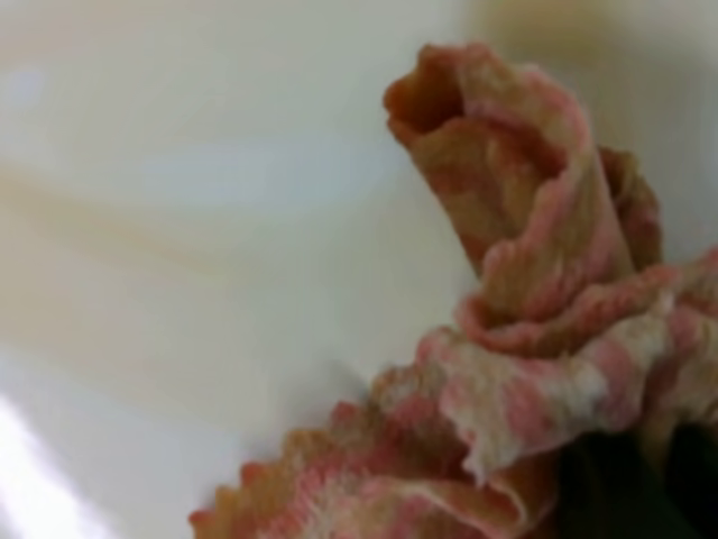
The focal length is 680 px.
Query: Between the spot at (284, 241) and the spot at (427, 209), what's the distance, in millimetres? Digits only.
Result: 34
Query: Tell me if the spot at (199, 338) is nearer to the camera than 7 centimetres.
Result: No
